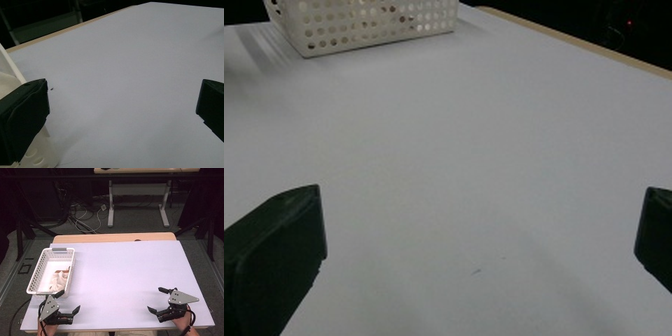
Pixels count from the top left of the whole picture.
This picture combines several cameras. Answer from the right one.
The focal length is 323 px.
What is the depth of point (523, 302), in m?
0.171
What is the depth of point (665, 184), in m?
0.250
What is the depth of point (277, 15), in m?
0.427
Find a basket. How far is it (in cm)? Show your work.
Pixel: (368, 23)
Opposite edges: (282, 28), (453, 28)
Span in pixels = 453 − 282 = 171 px
Actual span ≈ 24.0 cm
Depth = focal length × actual span / span in pixels = 323 × 24.0 / 171 = 45.3 cm
